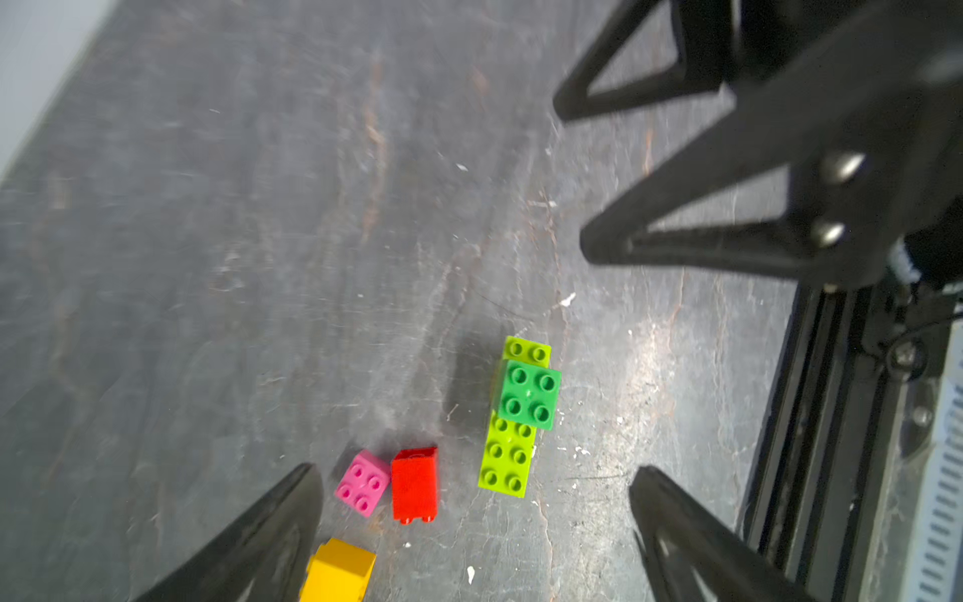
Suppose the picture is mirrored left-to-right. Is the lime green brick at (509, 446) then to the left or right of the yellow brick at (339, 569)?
left
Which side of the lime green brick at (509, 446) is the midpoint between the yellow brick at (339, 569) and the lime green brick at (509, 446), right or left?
left
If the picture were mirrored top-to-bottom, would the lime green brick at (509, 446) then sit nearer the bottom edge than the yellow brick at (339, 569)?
yes
